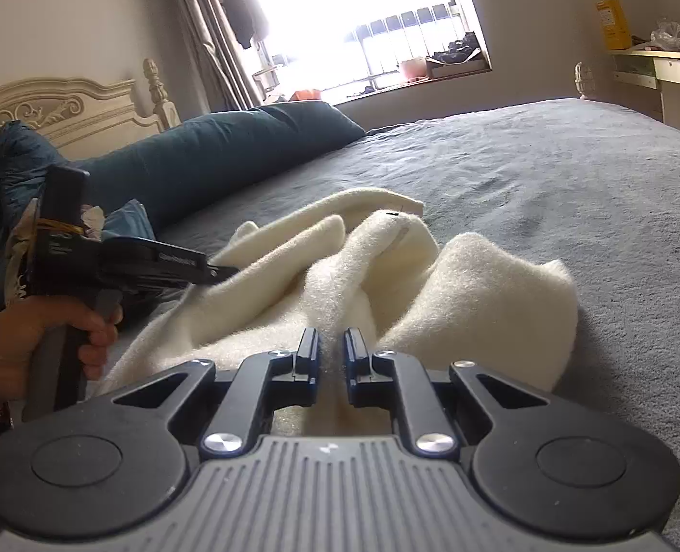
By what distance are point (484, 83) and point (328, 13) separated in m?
1.218

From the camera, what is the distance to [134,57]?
1653 mm

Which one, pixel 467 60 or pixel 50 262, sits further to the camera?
pixel 467 60

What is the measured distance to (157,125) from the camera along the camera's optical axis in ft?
5.571

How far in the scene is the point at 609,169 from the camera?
1.261 feet

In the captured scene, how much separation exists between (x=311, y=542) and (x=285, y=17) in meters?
2.813

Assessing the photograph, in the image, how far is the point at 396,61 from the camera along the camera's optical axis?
6.684 ft

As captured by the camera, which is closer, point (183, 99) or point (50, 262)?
point (50, 262)

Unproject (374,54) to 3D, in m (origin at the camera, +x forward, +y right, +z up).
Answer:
(2.051, 0.242, 1.467)

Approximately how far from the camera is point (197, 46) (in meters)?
1.958

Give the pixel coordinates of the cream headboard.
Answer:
[33, 111]

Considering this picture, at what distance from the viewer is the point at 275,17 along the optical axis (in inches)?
82.74

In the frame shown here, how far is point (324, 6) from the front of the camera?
197.1 cm

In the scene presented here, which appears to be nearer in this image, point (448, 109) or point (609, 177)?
point (609, 177)

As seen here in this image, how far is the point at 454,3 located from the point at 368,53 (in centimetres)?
69.2

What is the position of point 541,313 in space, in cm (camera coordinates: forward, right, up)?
(14.3, 9.1, -1.7)

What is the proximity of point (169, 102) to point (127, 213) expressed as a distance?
1.527 m

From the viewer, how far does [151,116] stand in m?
1.652
